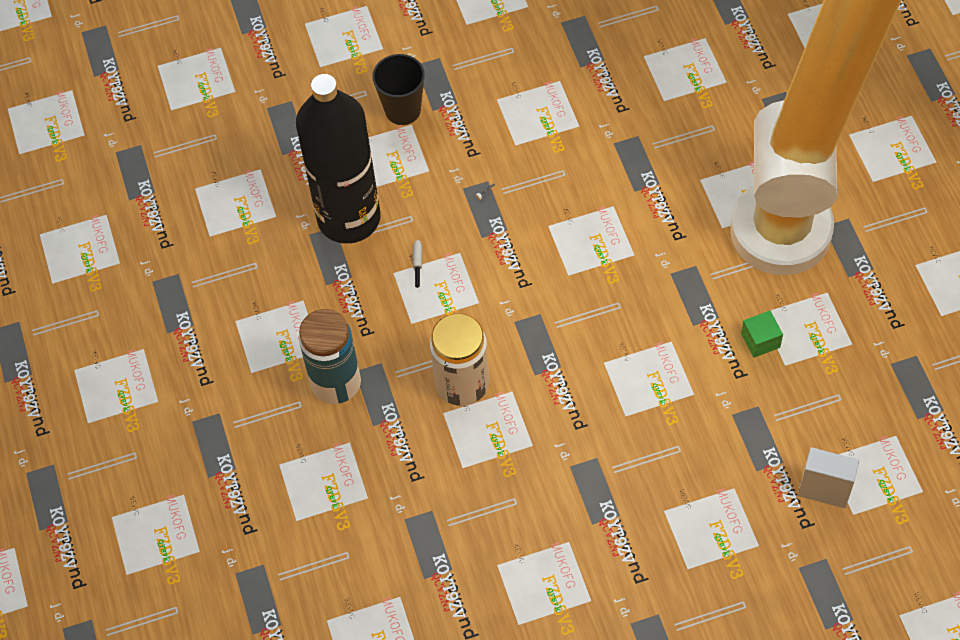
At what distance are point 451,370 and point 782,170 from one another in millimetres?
478

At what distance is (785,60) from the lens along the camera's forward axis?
8.879 feet

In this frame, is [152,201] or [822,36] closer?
[822,36]

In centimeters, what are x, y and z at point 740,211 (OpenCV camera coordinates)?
(34.8, -14.5, 255.1)

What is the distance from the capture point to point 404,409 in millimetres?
2471

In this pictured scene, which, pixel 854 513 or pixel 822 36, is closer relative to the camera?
pixel 822 36

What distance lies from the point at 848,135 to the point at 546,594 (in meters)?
0.79

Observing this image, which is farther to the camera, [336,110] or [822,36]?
[336,110]

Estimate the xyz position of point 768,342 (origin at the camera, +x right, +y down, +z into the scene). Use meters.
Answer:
(0.372, 0.029, 2.463)

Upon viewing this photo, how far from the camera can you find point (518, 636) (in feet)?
7.62

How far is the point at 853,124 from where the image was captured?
265.1cm

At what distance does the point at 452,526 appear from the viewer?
2392 millimetres

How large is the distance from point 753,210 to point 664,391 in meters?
0.28

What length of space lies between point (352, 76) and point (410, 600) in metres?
0.79

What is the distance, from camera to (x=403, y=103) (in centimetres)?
261.8

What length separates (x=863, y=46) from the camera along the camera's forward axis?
2133 mm

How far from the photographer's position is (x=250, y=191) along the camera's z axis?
8.651 feet
